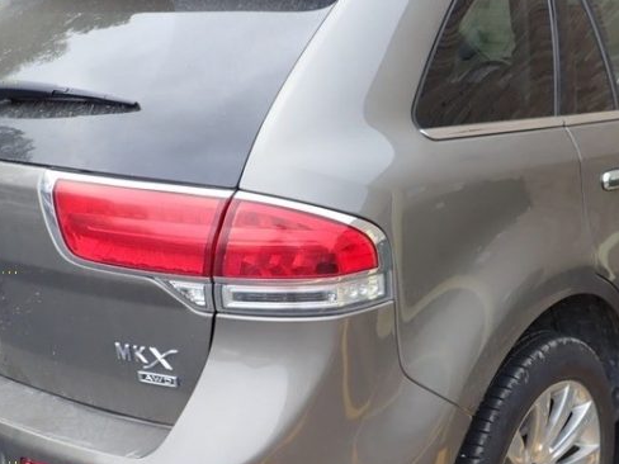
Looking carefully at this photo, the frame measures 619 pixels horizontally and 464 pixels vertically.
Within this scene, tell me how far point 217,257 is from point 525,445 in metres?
0.96

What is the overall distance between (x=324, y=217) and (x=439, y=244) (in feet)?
0.97

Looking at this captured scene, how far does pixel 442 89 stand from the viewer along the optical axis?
2080 millimetres

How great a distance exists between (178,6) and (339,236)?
2.50 ft

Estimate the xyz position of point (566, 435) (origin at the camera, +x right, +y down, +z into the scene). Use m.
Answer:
(0.66, 0.52, 2.38)

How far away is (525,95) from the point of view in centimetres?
234

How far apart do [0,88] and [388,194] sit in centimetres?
92

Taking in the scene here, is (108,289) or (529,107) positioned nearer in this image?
(108,289)

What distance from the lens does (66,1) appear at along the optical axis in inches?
96.1

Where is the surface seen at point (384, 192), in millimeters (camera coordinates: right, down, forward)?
(147, -76, 1832)

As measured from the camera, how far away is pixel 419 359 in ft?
6.14

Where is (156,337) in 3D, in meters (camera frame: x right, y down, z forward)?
(-0.30, 0.21, 1.85)

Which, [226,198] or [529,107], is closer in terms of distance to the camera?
[226,198]

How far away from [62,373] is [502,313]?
3.13 feet

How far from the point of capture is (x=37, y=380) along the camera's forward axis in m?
2.10

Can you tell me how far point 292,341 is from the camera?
1749 millimetres

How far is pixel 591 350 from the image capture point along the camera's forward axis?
2430mm

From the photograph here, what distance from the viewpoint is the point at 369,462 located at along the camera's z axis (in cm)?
182

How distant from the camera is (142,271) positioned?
5.96 feet

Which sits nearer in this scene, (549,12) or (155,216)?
(155,216)

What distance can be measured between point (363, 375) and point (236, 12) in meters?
0.85
